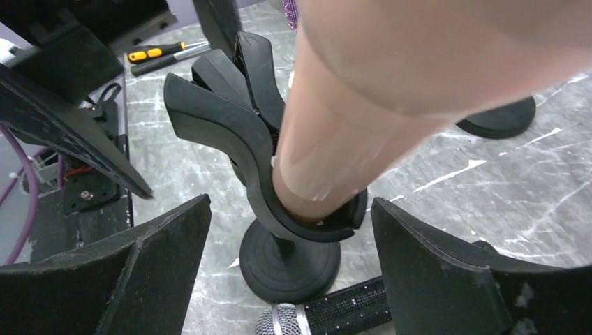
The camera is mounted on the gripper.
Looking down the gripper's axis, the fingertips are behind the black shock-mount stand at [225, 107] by 14 mm.
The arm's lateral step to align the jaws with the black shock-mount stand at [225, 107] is 25 mm left.
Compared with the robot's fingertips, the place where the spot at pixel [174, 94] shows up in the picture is higher.
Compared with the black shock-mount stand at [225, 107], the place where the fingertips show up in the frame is lower.
